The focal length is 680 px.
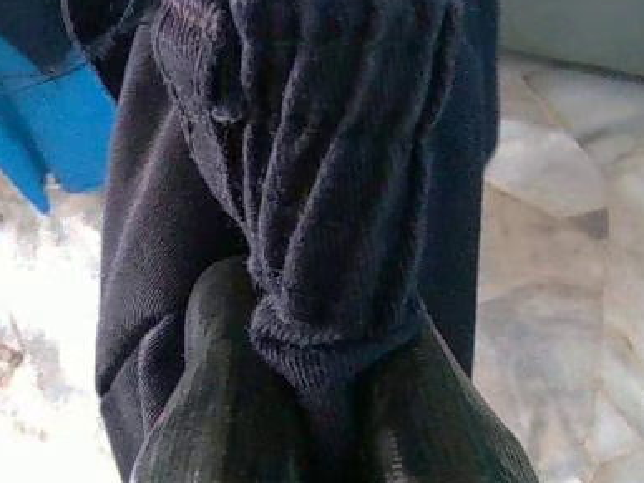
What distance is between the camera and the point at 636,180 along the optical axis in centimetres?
94.5

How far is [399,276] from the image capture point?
0.206 feet

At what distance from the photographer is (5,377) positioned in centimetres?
84.0

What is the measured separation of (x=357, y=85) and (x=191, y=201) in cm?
5.0

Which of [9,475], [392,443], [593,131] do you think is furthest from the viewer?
[593,131]

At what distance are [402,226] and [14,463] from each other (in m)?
0.847

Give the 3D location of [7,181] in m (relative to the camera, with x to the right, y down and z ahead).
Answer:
(-0.519, -0.099, 1.052)

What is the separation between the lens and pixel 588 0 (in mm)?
928

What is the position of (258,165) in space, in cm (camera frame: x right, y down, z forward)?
(-0.6, -0.7, 6.4)

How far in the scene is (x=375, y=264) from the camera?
6.1 cm

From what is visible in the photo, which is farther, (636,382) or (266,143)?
(636,382)

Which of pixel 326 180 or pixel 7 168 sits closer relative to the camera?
pixel 326 180

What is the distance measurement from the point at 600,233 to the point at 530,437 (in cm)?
30.2

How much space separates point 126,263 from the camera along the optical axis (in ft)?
0.363

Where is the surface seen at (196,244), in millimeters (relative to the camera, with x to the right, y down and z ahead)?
(-20, 1, 102)

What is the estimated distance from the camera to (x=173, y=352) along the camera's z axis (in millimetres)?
100

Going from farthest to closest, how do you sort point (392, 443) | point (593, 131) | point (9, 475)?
point (593, 131) → point (9, 475) → point (392, 443)

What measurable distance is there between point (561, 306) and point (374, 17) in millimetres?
846

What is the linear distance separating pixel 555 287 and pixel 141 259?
822 millimetres

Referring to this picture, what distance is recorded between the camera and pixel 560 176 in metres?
0.957

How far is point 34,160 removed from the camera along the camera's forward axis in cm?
92.6

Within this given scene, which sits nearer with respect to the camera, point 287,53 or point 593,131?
point 287,53

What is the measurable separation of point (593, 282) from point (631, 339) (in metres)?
0.083
